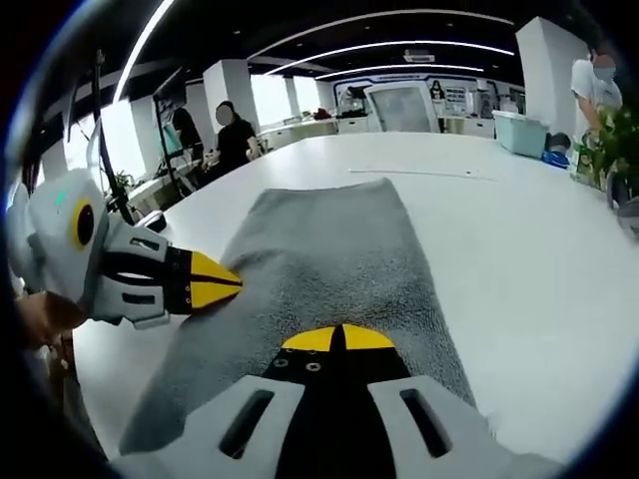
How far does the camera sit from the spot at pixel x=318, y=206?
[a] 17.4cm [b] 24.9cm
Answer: b
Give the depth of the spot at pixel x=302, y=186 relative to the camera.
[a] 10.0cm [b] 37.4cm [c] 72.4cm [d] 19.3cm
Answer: b
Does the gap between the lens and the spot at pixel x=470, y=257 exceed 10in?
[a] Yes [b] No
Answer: b
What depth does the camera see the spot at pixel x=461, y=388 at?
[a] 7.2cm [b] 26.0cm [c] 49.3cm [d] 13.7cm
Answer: a
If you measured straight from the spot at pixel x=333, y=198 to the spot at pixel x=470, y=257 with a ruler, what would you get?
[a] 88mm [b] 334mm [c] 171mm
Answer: c
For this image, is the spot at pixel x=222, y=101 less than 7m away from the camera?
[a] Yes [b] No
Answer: a
